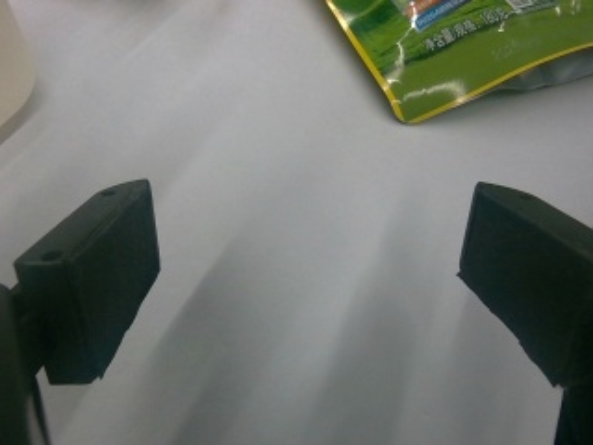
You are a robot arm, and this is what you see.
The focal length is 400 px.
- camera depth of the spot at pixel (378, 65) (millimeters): 155
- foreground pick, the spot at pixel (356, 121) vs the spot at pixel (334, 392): spot at pixel (334, 392)
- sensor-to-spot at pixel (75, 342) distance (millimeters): 67
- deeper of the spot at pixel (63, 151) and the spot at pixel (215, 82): spot at pixel (215, 82)
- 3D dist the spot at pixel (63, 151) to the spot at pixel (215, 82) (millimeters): 60
